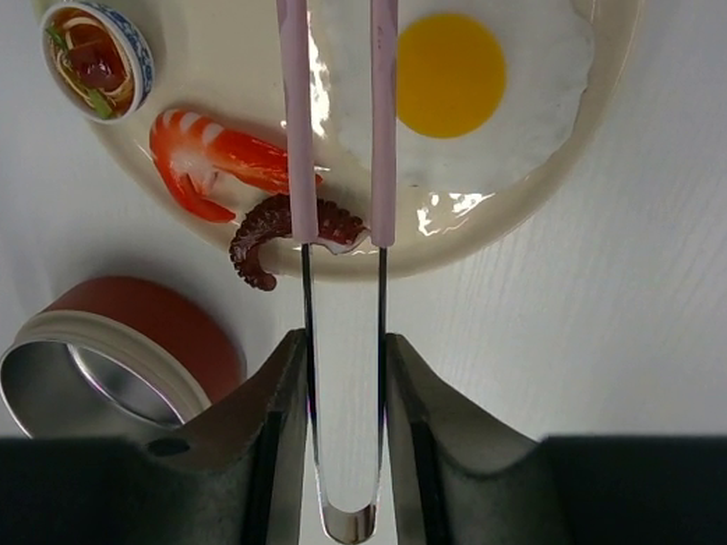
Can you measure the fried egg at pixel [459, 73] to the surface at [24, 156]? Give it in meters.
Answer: I get 0.210 m.
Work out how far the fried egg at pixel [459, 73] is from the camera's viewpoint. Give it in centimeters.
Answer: Looks like 17.5 cm.
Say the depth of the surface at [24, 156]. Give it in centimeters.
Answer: Roughly 25.6 cm.
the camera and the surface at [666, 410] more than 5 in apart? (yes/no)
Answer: Yes
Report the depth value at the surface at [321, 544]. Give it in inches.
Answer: Maybe 14.9 in.
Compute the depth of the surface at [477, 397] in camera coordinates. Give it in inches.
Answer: 10.6 in, roughly.
